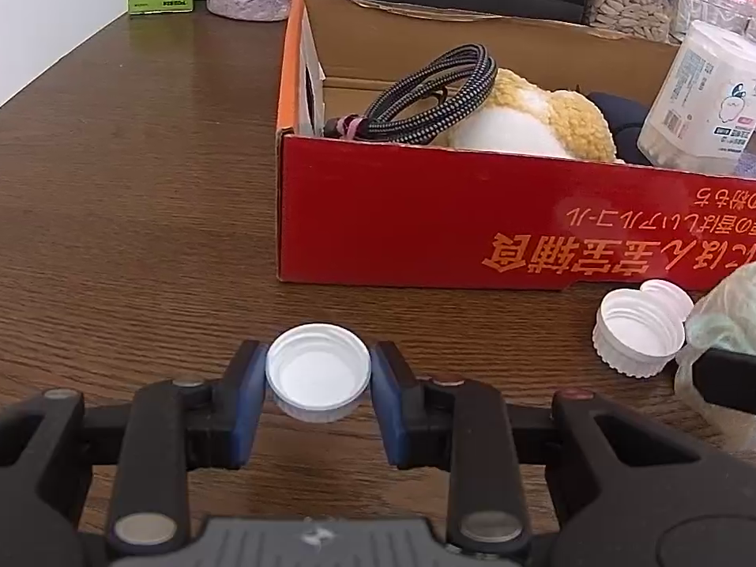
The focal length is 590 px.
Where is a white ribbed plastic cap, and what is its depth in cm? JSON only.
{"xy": [318, 377], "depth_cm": 13.6}
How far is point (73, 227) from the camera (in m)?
0.278
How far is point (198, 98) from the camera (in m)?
0.413
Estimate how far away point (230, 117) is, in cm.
38.9
